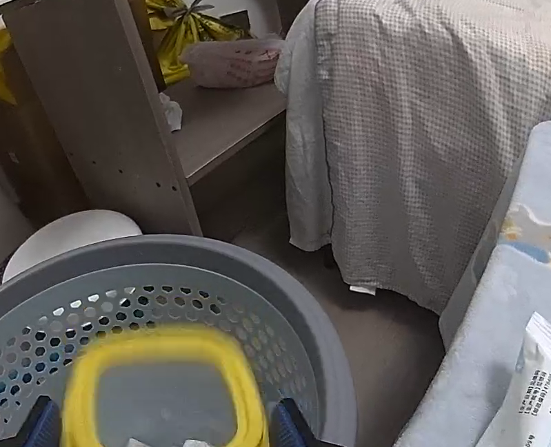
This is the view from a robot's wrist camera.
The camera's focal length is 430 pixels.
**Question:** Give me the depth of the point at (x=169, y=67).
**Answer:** 120.1 centimeters.

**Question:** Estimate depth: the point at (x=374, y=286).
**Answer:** 71.4 centimeters.

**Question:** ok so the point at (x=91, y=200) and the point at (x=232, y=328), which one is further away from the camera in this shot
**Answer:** The point at (x=91, y=200).

